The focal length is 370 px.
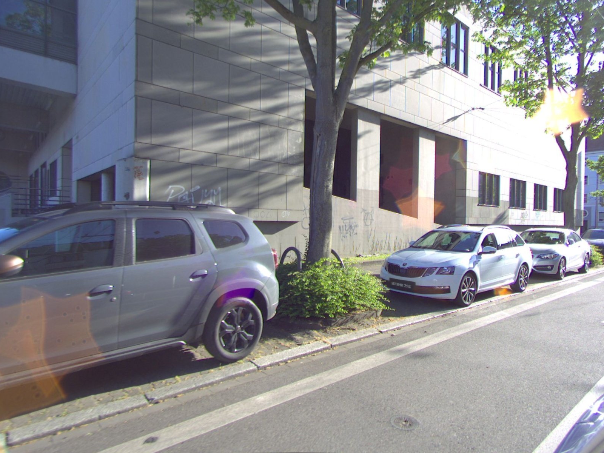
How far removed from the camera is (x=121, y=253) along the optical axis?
3253 millimetres

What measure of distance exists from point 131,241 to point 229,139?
6685 mm

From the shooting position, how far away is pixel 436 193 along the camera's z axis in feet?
64.4

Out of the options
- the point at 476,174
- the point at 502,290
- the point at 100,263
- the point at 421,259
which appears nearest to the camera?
the point at 100,263

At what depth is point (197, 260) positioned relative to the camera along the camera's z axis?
3765 mm

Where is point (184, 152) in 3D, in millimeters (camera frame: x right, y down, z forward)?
(-2799, -1699, 8856)

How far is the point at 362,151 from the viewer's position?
13238 millimetres

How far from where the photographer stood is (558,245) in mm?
10878

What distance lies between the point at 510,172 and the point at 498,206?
2301 millimetres

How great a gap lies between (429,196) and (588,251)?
5785 millimetres

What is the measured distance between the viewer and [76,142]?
13.2m

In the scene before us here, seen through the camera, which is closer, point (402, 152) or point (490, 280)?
point (490, 280)

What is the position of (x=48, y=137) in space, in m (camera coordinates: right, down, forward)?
(-12.98, -4.36, 19.03)

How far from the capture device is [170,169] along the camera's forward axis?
8657mm

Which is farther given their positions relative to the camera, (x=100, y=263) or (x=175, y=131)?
(x=175, y=131)

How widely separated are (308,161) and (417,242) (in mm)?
12744

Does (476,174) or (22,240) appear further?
(476,174)

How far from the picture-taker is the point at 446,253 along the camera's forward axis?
7.25 m

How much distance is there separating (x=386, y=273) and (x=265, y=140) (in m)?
5.06

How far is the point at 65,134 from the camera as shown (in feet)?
49.3

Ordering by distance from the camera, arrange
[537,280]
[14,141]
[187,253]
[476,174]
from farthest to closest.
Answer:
[14,141]
[476,174]
[537,280]
[187,253]

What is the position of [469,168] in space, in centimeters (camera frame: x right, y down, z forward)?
(811, -269, 1816)

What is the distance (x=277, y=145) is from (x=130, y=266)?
7843 mm
